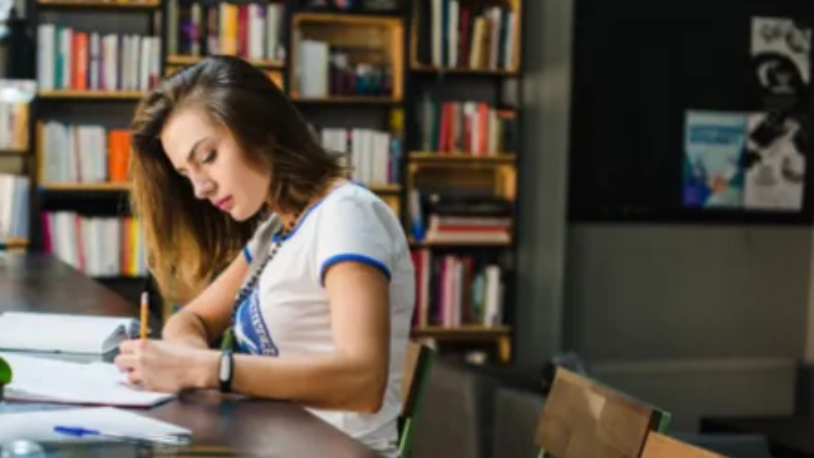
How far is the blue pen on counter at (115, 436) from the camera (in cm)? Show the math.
Edge pixels: (53, 429), (188, 443)
True span ≈ 16.6 cm
Apparent span = sqrt((188 - 53)^2 + (443 - 429)^2) = 136 px
Focal length ≈ 1330 px
Depth = focal length * true span / apparent span = 1330 * 16.6 / 136 = 162.3 cm
